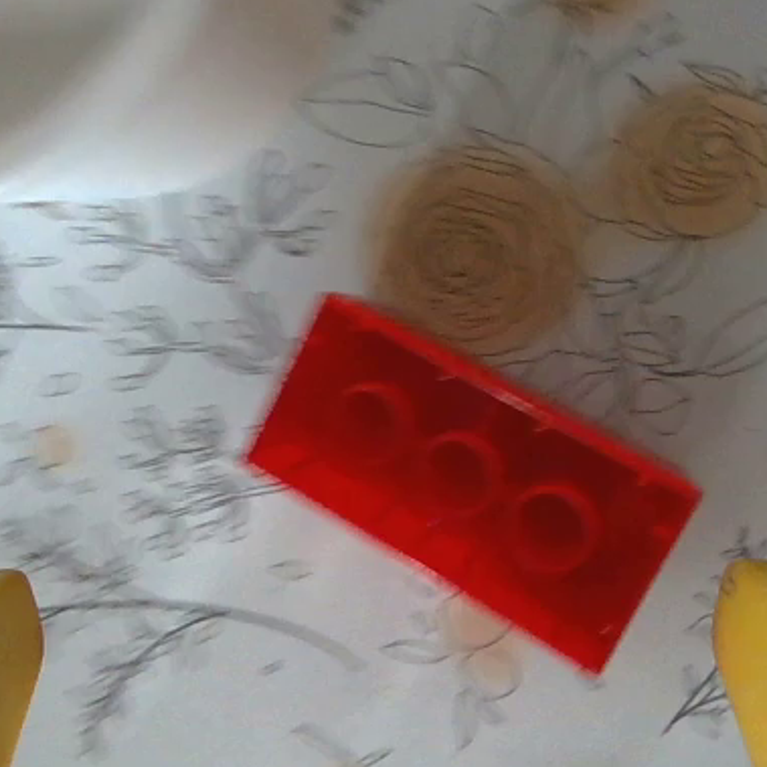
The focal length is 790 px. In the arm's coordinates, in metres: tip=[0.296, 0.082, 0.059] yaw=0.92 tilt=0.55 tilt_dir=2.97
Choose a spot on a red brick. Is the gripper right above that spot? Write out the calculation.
Red brick: at (474, 480)
Spot straight below the gripper: (429, 545)
Error right in the picture ≈ 0.007 m
Error up in the picture ≈ 0.010 m
Picture right, in the arm's axes = (cos(yaw), sin(yaw)) = (cos(0.92), sin(0.92)) = (0.606, 0.796)
Picture up, in the arm's axes = (-sin(yaw), cos(yaw)) = (-0.796, 0.606)
Move = error right × picture right + error up × picture up = 0.007 × (0.606, 0.796) + 0.010 × (-0.796, 0.606) = (-0.004, 0.012) m
Goal = tip + move = (0.296, 0.082) + (-0.004, 0.012) = (0.292, 0.094) m
Distance to move = √((-0.004)² + 0.012²) = 0.013 m
Lined up (within 0.02 m)? 0.013 < 0.02, so yes
